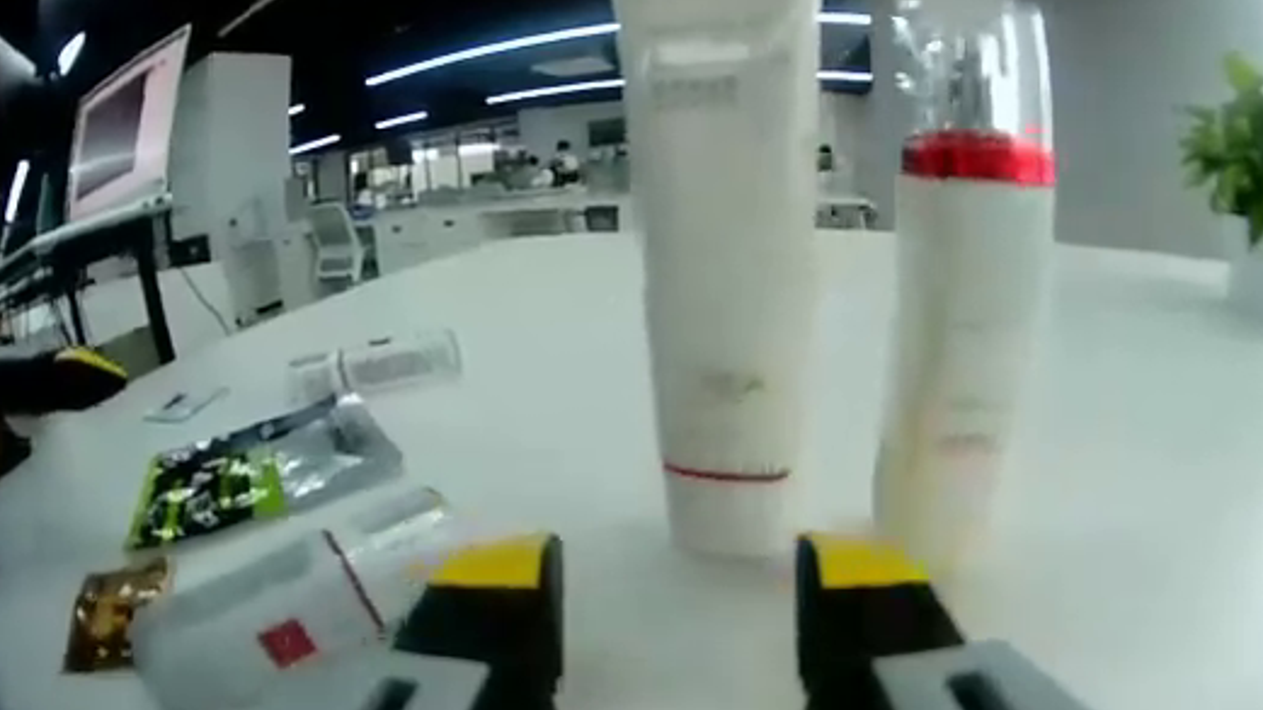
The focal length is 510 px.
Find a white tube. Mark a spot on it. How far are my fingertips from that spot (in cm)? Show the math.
Where the fingertips would meet: pixel (715, 528), depth ≈ 12.8 cm
White tube: pixel (721, 243), depth ≈ 12.7 cm
Ahead = object depth - fingertip depth = 12.7 - 12.8 = -0.1 cm
Right of the fingertips ≈ 0.1 cm
Down from the fingertips ≈ -7.5 cm
Straight-line distance = sqrt(ahead^2 + right^2 + down^2) = sqrt((-0.1)^2 + 0.1^2 + (-7.5)^2) = 7.5 cm
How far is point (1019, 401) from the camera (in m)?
0.11
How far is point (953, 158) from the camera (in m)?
0.10
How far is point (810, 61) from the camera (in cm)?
11.4
